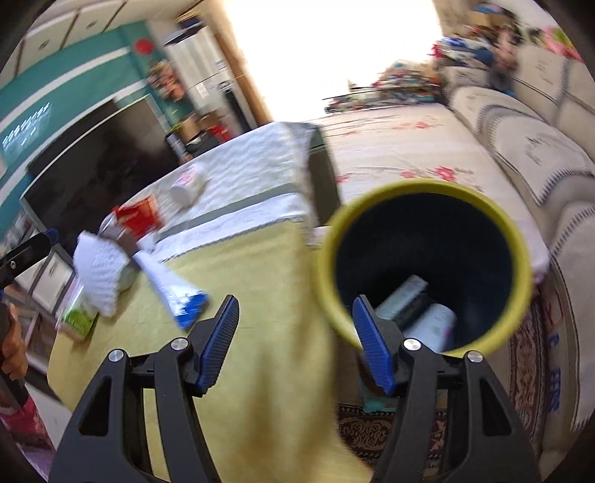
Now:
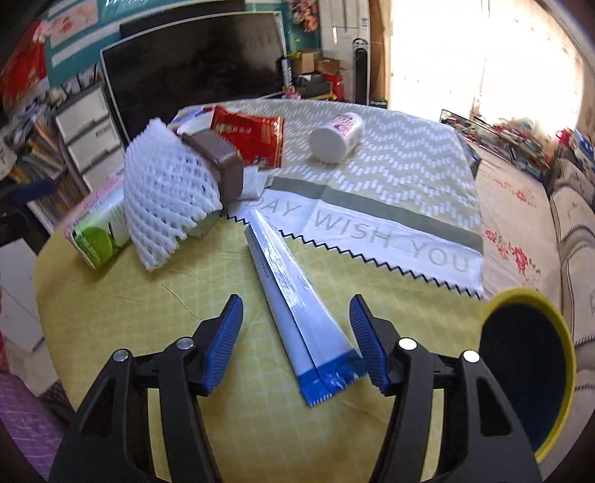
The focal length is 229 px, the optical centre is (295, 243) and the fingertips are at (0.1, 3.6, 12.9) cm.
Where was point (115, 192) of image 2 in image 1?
[78, 286]
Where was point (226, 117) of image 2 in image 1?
[120, 211]
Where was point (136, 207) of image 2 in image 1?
[91, 285]
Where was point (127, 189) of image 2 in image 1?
[83, 280]
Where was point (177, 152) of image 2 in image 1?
[98, 243]
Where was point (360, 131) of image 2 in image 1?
[202, 172]
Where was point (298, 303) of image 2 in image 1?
[167, 289]
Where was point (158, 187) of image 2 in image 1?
[96, 267]
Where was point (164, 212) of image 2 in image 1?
[103, 278]
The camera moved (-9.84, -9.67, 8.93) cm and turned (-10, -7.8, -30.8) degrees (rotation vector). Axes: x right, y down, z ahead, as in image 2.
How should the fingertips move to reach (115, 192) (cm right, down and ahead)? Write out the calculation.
In image 1: (78, 286)
Lens distortion: too large to triangulate
Estimated depth ≈ 18.1 cm
Right of the camera ≈ -18.8 cm
Down from the camera ≈ -5.4 cm
From the fingertips = (right, down, depth) − fingertips = (-18.8, -5.4, 18.1) − (0.1, 3.6, 12.9) = (-18.9, -9.0, 5.2) cm
Between the fingers? no
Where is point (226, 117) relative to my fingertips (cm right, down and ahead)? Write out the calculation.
In image 1: (120, 211)
Lens distortion: too large to triangulate
Estimated depth ≈ 23.6 cm
Right of the camera ≈ -8.2 cm
Down from the camera ≈ -15.1 cm
From the fingertips = (right, down, depth) − fingertips = (-8.2, -15.1, 23.6) − (0.1, 3.6, 12.9) = (-8.3, -18.7, 10.7) cm
Between the fingers? no
